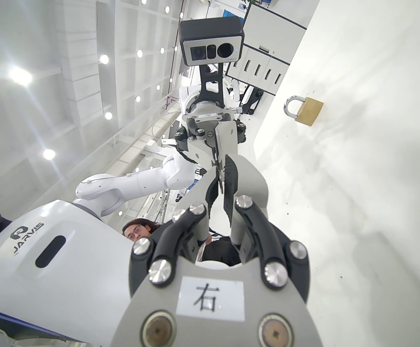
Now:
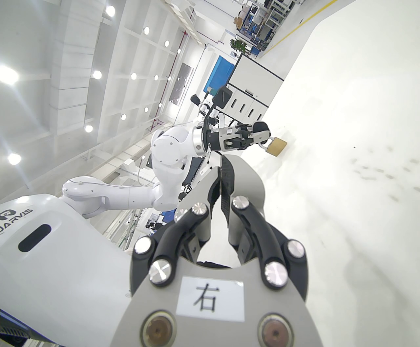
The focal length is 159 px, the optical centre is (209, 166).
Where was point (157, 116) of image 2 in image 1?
[170, 92]
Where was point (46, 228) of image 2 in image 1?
[61, 239]
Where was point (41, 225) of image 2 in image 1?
[55, 238]
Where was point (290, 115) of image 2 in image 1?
[321, 76]
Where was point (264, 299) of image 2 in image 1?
on the gripper
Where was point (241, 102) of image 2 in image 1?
[256, 62]
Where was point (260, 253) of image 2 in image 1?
on the gripper
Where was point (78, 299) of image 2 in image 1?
[100, 302]
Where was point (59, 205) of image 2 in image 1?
[70, 213]
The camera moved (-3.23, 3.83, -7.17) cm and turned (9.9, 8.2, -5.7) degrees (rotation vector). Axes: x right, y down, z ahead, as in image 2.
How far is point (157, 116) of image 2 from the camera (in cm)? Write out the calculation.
In image 1: (170, 92)
Lens distortion: small
Corrected for the turn = (170, 92) rotated by (-9.9, -8.2, 5.7) degrees = (154, 116)
Disparity in x = 154 − 157 = -3 px, too small to triangulate
Depth ≈ 582.9 cm
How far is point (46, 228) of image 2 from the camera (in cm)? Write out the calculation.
In image 1: (61, 239)
Lens distortion: too large to triangulate
Depth ≈ 32.3 cm
